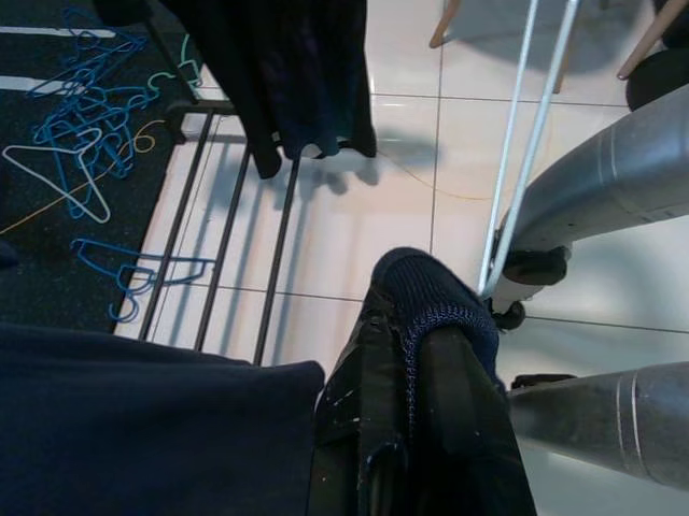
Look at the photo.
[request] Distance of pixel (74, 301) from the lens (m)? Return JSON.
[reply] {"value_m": 0.873}
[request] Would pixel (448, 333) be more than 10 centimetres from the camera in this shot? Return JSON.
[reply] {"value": false}
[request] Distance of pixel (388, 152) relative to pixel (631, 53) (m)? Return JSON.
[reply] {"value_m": 0.708}
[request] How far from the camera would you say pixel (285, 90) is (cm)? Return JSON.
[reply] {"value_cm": 69.6}
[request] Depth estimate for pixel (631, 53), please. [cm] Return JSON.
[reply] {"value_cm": 111.6}
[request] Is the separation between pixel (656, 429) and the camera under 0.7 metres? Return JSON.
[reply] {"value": true}
